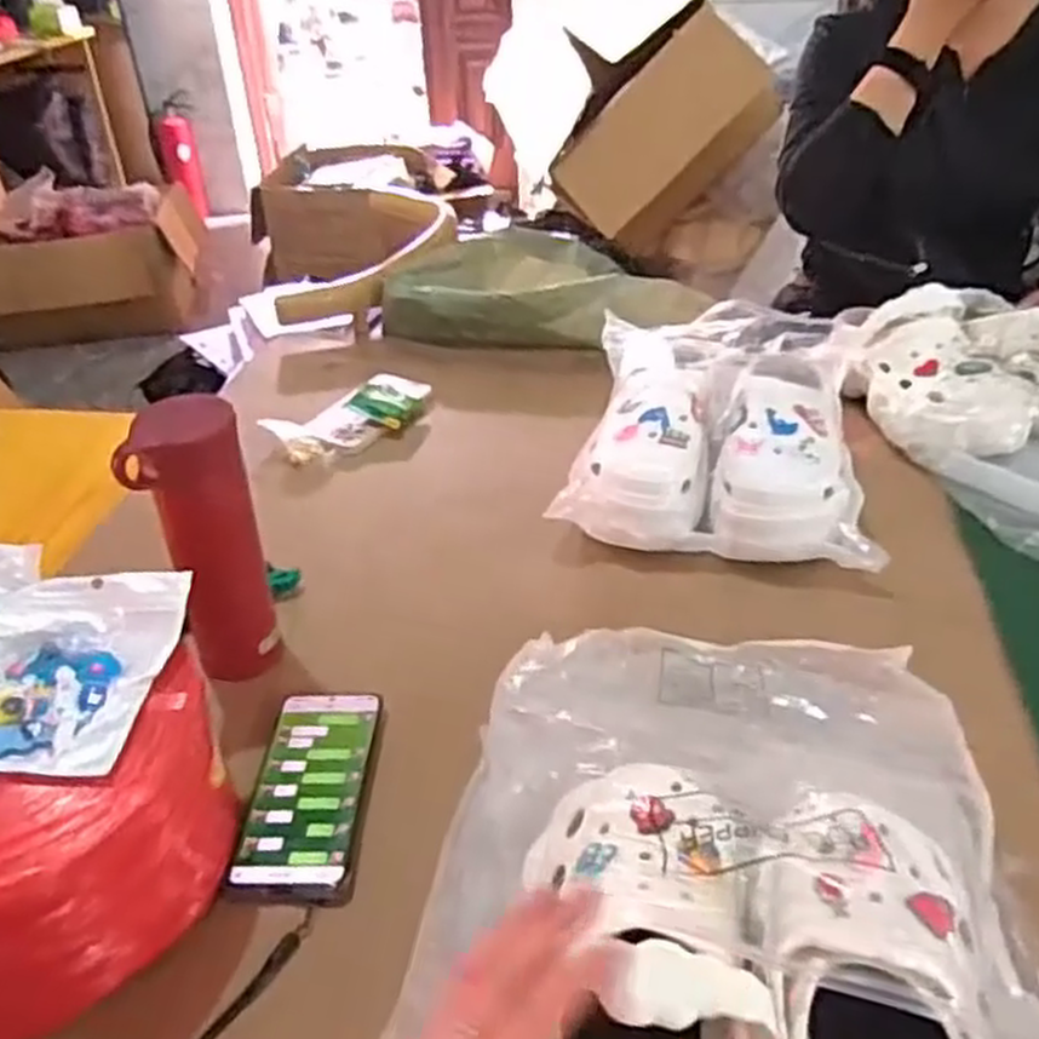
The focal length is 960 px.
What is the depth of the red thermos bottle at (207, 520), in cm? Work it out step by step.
Edges: (165, 400), (221, 681)
Actual size parallel to the image plane ~ 20.5 cm
Size in pixels = sqrt((221 - 165)**2 + (681 - 400)**2) = 287 px
Distance = focal length * actual size / size in pixels = 960 * 20.5 / 287 = 68.6 cm
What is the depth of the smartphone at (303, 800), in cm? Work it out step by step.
Edges: (324, 694), (285, 905)
Actual size parallel to the image plane ~ 14.5 cm
Size in pixels = sqrt((324 - 285)**2 + (905 - 694)**2) = 215 px
Distance = focal length * actual size / size in pixels = 960 * 14.5 / 215 = 64.7 cm
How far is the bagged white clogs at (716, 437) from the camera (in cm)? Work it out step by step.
Edges: (547, 508), (862, 508)
Actual size parallel to the image plane ~ 31.6 cm
Size in pixels = 862 - 547 = 315 px
Distance = focal length * actual size / size in pixels = 960 * 31.6 / 315 = 96.3 cm
